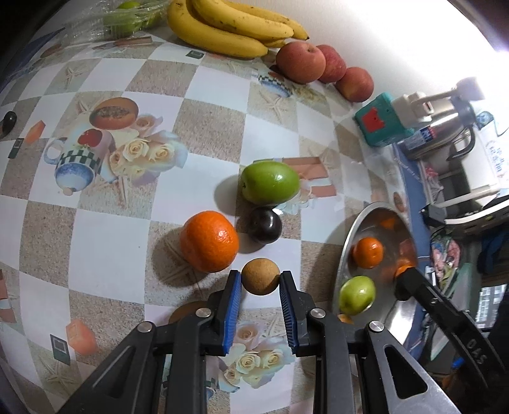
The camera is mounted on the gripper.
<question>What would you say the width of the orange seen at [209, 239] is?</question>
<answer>about 3.8 cm</answer>
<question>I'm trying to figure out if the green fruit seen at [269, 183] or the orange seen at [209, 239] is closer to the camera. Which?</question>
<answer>the orange</answer>
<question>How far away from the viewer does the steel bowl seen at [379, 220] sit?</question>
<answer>about 22.8 cm</answer>
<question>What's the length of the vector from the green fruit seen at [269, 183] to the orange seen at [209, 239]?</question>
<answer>about 6.2 cm</answer>
